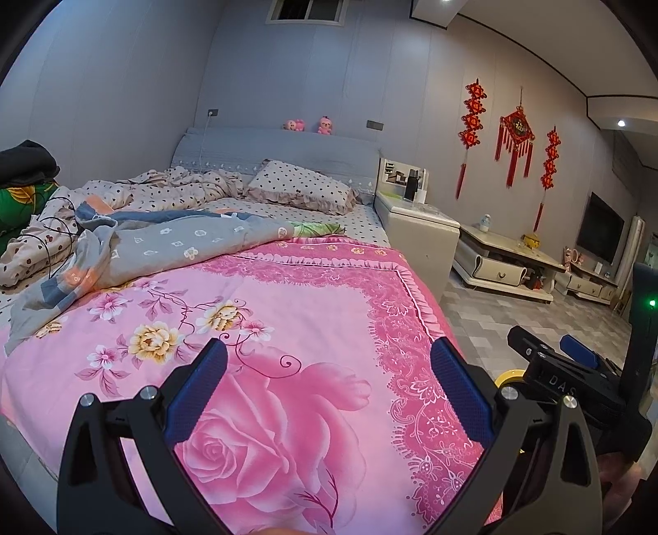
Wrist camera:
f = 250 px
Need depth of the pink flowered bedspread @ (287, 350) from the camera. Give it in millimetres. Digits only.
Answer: 411
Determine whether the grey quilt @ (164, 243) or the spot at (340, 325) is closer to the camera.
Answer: spot at (340, 325)
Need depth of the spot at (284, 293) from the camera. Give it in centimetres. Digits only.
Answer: 58.0
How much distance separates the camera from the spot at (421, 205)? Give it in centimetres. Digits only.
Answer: 160.1
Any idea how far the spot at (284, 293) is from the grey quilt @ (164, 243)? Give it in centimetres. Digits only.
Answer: 43.8
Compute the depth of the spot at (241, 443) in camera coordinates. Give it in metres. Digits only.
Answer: 0.220
